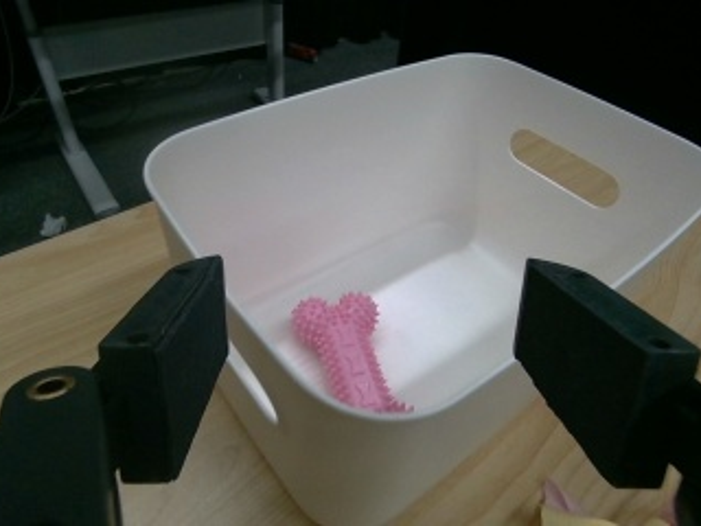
Please tell me the depth of the spot at (592, 334) as seen from the camera. Use a full sentence. Answer: The spot at (592, 334) lies at roughly 8.0 centimetres from the camera.
Work out how far the bin @ (410, 143) is from the camera's viewpoint. Use a full sentence. If it isn't there, say 'missing'. Answer: The distance from the camera to the bin @ (410, 143) is 34.9 centimetres.
For this image, is the camera closer to the spot at (671, 299) or not, when compared with the pink bone toy? If it isn't there, say 'missing'. Answer: no
Let me know the depth of the spot at (682, 257). Use a full sentence. Answer: In camera coordinates, the spot at (682, 257) has a depth of 43.1 centimetres.
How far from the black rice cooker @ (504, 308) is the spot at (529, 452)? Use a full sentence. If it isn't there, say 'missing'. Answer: missing
